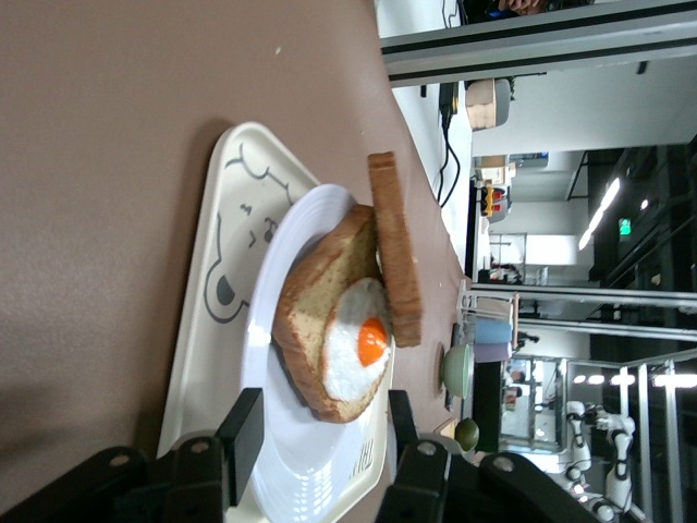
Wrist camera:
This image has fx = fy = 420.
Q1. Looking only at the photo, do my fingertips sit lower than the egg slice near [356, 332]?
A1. Yes.

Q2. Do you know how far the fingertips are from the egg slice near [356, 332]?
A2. 13.3 cm.

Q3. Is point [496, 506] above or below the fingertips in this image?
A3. Below.

